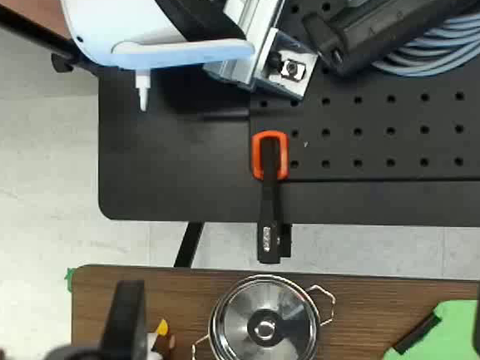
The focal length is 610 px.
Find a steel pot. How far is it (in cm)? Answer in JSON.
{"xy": [264, 326], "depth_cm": 55.2}
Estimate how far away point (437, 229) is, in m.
1.215
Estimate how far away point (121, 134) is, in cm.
55.2
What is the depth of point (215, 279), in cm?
60.7
